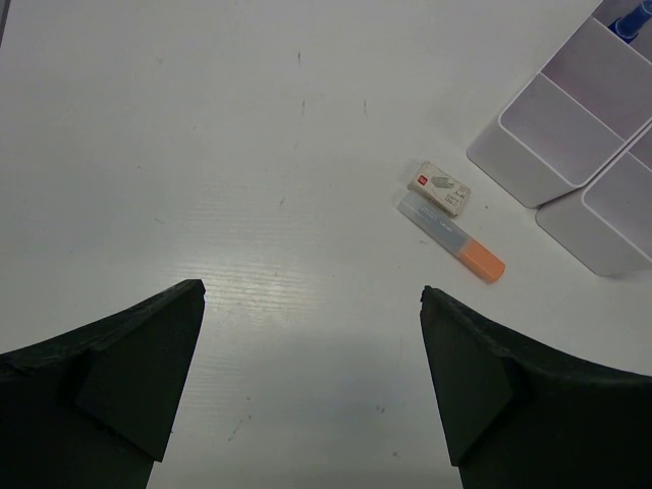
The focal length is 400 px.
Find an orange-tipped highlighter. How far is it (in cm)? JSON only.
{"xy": [415, 208], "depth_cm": 38.4}
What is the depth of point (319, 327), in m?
0.367
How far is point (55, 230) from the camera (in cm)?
36.4
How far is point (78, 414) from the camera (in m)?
0.077
